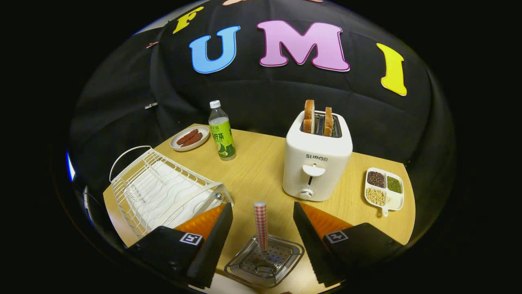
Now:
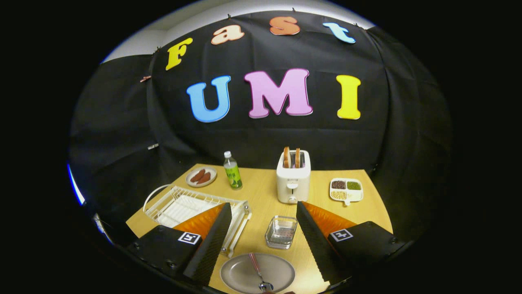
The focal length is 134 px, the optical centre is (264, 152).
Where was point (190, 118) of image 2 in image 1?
[190, 71]
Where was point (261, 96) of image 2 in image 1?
[278, 43]
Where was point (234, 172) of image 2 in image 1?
[221, 133]
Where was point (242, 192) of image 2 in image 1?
[232, 166]
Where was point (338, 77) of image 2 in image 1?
[379, 45]
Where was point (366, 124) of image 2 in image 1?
[410, 107]
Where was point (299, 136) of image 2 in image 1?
[327, 97]
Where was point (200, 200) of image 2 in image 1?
[171, 170]
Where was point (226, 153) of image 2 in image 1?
[212, 102]
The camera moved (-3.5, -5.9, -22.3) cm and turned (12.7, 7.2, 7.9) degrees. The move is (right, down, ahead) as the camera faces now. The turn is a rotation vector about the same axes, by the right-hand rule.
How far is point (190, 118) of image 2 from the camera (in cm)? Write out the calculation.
In image 1: (190, 71)
Lens distortion: too large to triangulate
Depth by eye ≈ 78.2 cm
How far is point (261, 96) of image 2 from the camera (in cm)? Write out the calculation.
In image 1: (278, 43)
Lens distortion: too large to triangulate
Depth by eye ≈ 65.0 cm
